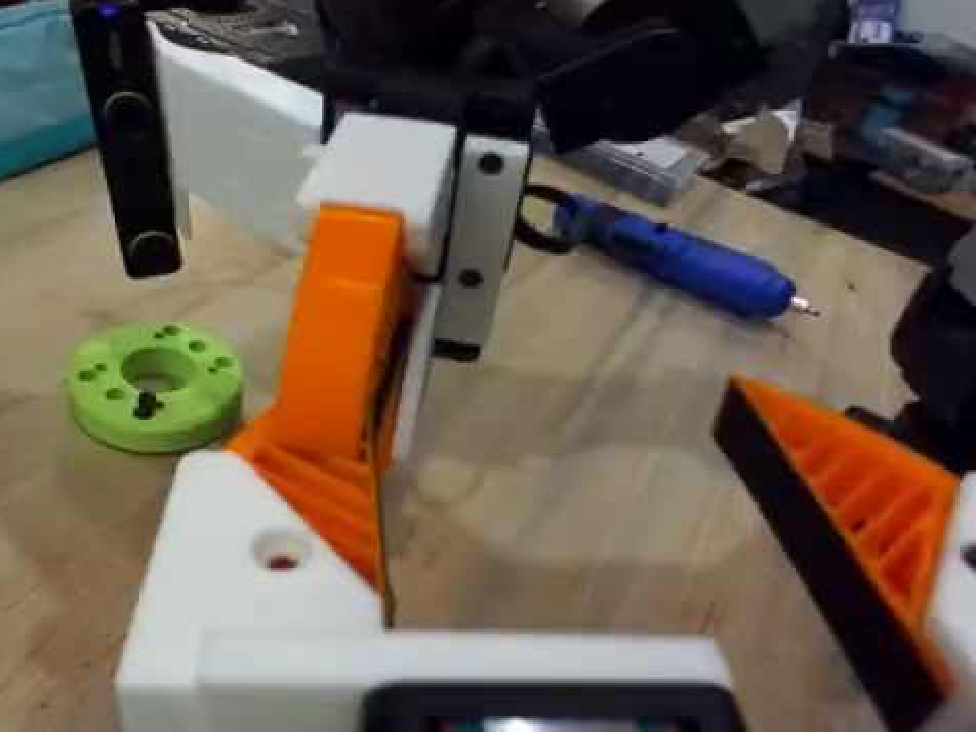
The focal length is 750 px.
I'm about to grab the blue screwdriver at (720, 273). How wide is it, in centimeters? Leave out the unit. 4.1
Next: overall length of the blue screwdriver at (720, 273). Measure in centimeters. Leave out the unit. 23.8
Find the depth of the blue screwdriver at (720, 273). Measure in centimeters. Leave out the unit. 60.0
